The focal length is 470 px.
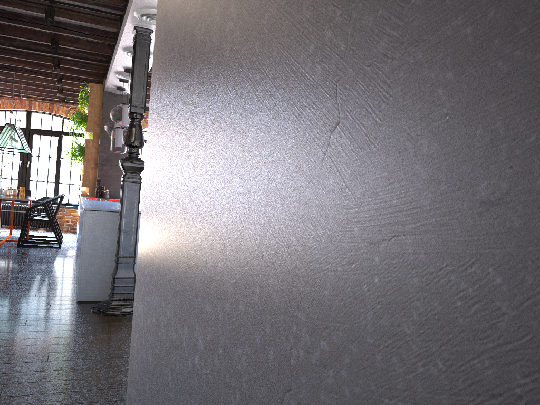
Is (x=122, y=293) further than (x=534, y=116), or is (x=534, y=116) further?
(x=122, y=293)

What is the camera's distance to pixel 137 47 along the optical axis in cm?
391

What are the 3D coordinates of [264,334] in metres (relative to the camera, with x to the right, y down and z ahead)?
(-0.01, 0.21, 0.75)

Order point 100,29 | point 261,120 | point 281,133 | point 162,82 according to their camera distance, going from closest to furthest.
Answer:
point 281,133 < point 261,120 < point 162,82 < point 100,29

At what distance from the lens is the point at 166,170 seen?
1671 millimetres

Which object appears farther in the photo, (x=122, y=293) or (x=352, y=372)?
(x=122, y=293)

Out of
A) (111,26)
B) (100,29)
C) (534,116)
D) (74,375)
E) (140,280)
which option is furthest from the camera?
(100,29)

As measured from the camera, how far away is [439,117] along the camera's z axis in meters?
0.42

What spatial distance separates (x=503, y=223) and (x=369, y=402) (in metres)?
0.24

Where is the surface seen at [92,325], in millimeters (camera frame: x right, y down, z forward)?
(-1331, 901, 3508)

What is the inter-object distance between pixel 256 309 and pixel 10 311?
3.61m

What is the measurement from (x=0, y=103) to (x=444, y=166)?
1090 centimetres

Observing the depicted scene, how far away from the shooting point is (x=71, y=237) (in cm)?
868

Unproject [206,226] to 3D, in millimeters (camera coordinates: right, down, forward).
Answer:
(-152, 50, 1117)

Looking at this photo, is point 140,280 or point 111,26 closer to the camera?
point 140,280

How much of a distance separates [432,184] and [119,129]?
597 centimetres

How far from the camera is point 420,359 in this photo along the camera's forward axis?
0.42 meters

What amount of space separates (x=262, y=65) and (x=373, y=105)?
380 mm

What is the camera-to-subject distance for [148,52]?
3947 millimetres

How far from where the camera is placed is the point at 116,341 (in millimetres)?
3192

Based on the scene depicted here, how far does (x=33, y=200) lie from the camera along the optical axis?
680cm

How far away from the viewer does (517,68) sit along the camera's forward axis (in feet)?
1.13

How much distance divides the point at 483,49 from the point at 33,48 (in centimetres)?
645
